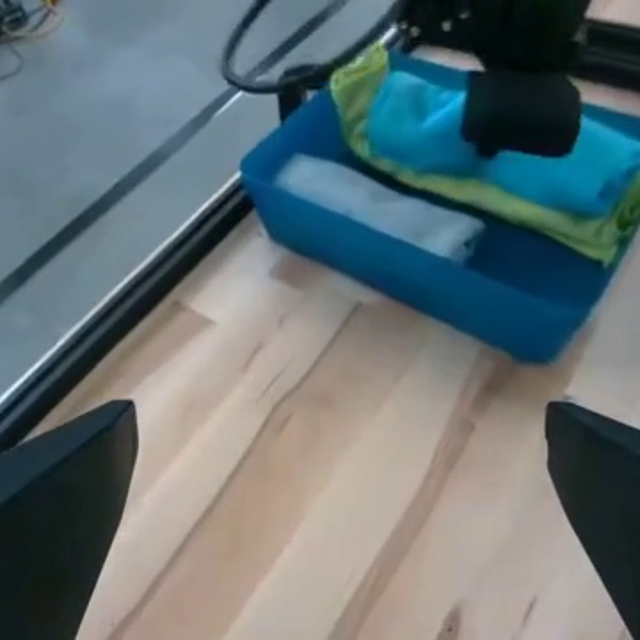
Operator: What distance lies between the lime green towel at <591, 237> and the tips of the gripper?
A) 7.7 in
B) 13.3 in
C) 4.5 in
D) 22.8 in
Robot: B)
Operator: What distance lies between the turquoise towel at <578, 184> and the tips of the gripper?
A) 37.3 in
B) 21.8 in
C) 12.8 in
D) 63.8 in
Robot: C)
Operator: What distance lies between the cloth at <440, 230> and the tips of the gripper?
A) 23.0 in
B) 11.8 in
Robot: B)
